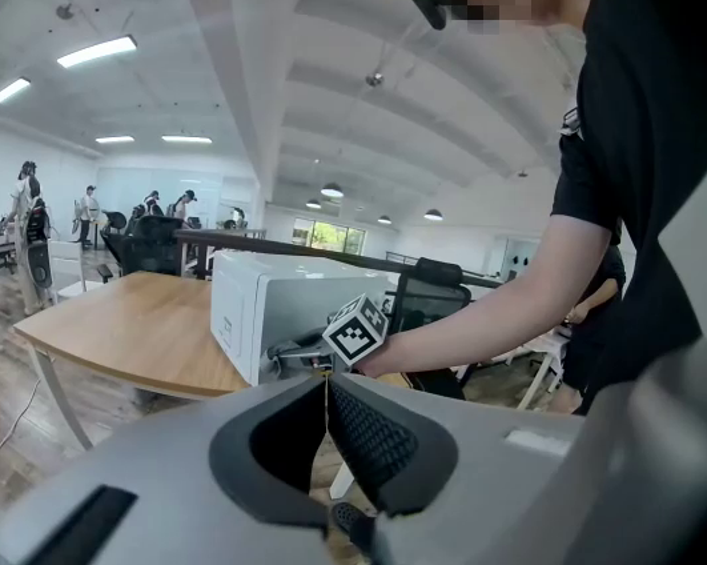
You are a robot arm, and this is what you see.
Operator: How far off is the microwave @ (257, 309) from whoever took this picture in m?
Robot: 0.33 m
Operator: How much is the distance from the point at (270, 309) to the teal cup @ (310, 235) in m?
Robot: Teal cup not found
